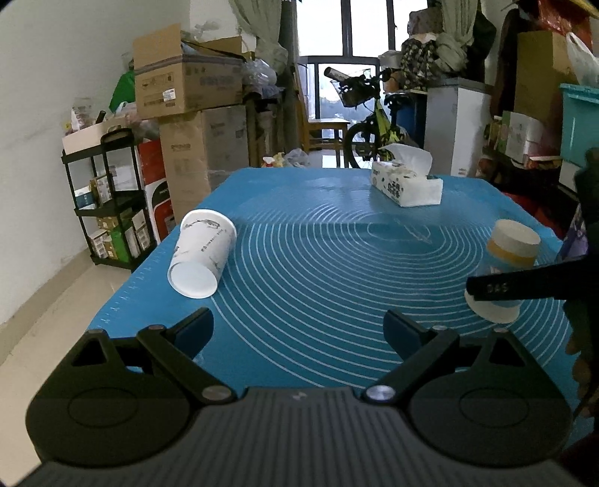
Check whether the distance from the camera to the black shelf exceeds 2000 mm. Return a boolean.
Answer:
False
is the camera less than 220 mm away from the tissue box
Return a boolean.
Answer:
False
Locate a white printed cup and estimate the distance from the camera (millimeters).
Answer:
(202, 259), 257 mm
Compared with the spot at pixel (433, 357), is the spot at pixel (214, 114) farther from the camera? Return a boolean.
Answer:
True
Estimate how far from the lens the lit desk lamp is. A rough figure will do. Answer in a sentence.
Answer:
This photo doesn't show any lit desk lamp.
